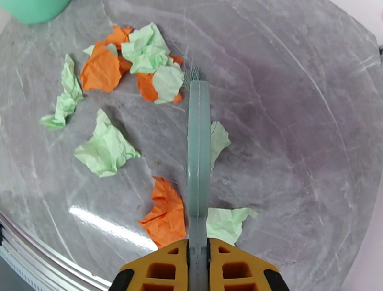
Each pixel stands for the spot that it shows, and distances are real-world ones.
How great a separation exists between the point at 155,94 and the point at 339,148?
0.991 ft

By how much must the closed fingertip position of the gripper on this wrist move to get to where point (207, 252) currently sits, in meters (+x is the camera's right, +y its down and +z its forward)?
(0.002, -0.003, -0.013)

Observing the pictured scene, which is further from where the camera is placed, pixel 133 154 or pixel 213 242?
pixel 133 154

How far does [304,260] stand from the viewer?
253 millimetres

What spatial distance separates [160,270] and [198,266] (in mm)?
17

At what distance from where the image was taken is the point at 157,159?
264 mm

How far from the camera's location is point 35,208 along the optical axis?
25.2cm

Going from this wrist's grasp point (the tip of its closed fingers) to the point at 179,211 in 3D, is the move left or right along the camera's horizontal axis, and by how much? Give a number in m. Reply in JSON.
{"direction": "left", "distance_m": 0.024}

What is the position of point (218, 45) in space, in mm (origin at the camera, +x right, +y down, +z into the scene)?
(34, -154, 280)

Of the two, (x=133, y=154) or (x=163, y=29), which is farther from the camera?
(x=163, y=29)

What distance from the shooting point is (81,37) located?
0.279m

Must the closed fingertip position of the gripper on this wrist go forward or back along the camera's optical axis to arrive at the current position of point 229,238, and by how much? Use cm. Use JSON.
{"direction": "forward", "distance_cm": 15.4}

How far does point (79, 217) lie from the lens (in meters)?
0.254

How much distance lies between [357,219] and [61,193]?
51.7 cm

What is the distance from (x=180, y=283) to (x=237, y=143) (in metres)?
0.225

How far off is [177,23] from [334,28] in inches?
13.16

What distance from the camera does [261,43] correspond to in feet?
0.925

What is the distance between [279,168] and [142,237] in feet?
0.708

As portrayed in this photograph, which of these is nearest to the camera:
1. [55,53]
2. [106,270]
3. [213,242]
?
[213,242]

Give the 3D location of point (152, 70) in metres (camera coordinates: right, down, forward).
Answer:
(-0.057, -0.098, 0.246)

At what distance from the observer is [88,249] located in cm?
25.0

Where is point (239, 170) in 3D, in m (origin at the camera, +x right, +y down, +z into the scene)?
(0.057, 0.033, 0.264)

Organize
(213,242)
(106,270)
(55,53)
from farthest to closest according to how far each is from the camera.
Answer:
(55,53)
(106,270)
(213,242)

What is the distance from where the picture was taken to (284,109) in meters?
0.273

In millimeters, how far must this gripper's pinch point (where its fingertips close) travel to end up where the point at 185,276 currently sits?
30

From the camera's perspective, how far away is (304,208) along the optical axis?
0.856 feet

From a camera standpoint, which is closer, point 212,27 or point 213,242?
point 213,242
